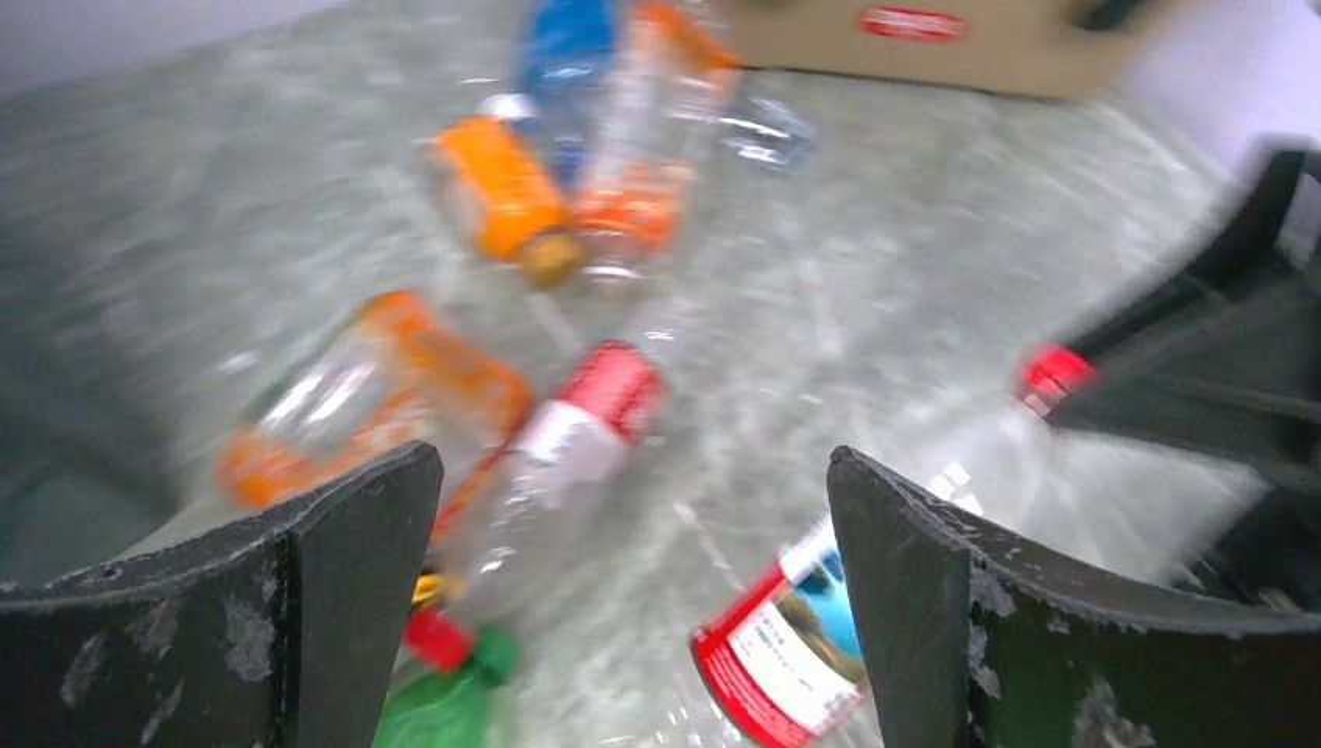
Prompt: I'd like to know the distance between the crushed orange bottle located at (502, 198) and the red cap located at (438, 639). Report lengths in cm.
Response: 26.0

Prompt: What would you say the width of the crushed orange bottle located at (502, 198) is (cm)?
Response: 6.6

Prompt: how long the crushed orange bottle located at (502, 198) is (cm)?
Response: 11.9

